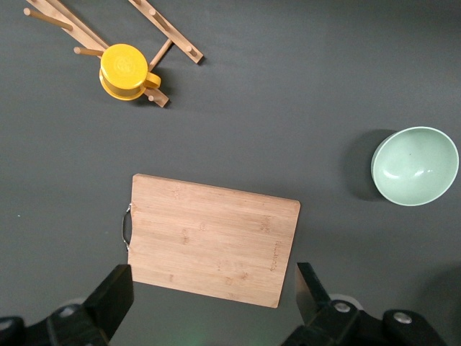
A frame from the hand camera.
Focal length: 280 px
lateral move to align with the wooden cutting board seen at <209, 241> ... 3.8 centimeters left.
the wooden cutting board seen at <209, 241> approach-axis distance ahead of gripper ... 39.4 centimeters.
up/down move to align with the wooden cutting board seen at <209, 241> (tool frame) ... 10.4 centimeters down.
